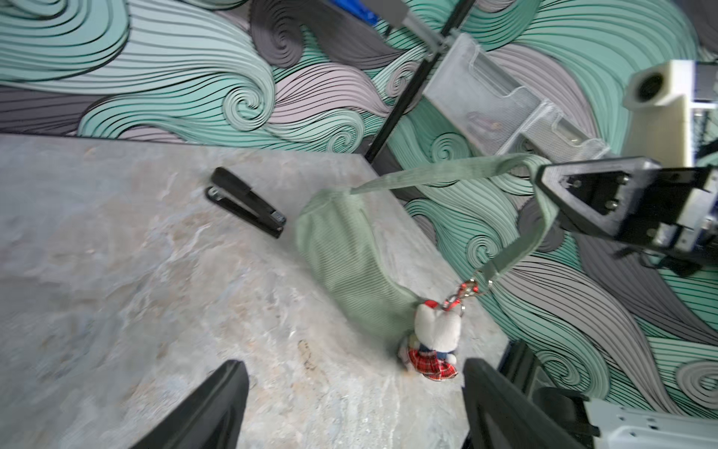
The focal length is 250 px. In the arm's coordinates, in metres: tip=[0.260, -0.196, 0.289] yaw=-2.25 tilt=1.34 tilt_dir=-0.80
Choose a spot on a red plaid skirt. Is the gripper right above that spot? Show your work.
Red plaid skirt: at (432, 364)
Going straight down, the gripper lands: below the picture
Offset right in the picture ≈ 0.242 m
Offset up in the picture ≈ 0.119 m
Picture right, in the arm's axes = (cos(yaw), sin(yaw)) = (cos(-2.25), sin(-2.25)) = (-0.628, -0.778)
Picture up, in the arm's axes = (-sin(yaw), cos(yaw)) = (0.778, -0.628)
Move = offset right · picture right + offset up · picture up = 0.242 · (-0.628, -0.778) + 0.119 · (0.778, -0.628) = (-0.059, -0.263) m
Goal = tip + move = (0.260, -0.196) + (-0.059, -0.263) = (0.201, -0.459) m
Length of the move = √((-0.059)² + (-0.263)²) = 0.270 m
Lined up (within 0.02 m)? 0.270 ≥ 0.02, so no
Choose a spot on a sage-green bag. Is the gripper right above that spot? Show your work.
Sage-green bag: at (350, 264)
Going straight down, the gripper lands: below the picture
Offset right in the picture ≈ 0.094 m
Offset up in the picture ≈ 0.234 m
Picture right, in the arm's axes = (cos(yaw), sin(yaw)) = (cos(-2.25), sin(-2.25)) = (-0.628, -0.778)
Picture up, in the arm's axes = (-sin(yaw), cos(yaw)) = (0.778, -0.628)
Move = offset right · picture right + offset up · picture up = 0.094 · (-0.628, -0.778) + 0.234 · (0.778, -0.628) = (0.123, -0.220) m
Goal = tip + move = (0.260, -0.196) + (0.123, -0.220) = (0.383, -0.416) m
Length of the move = √(0.123² + (-0.220)²) = 0.252 m
Lined up (within 0.02 m)? 0.252 ≥ 0.02, so no
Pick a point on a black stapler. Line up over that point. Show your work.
Black stapler: at (245, 202)
Going straight down, the gripper lands: below the picture
Offset right in the picture ≈ -0.095 m
Offset up in the picture ≈ 0.332 m
Picture right, in the arm's axes = (cos(yaw), sin(yaw)) = (cos(-2.25), sin(-2.25)) = (-0.628, -0.778)
Picture up, in the arm's axes = (-sin(yaw), cos(yaw)) = (0.778, -0.628)
Move = offset right · picture right + offset up · picture up = -0.095 · (-0.628, -0.778) + 0.332 · (0.778, -0.628) = (0.318, -0.135) m
Goal = tip + move = (0.260, -0.196) + (0.318, -0.135) = (0.578, -0.331) m
Length of the move = √(0.318² + (-0.135)²) = 0.345 m
Lined up to begin with (within 0.02 m)? 0.345 ≥ 0.02, so no
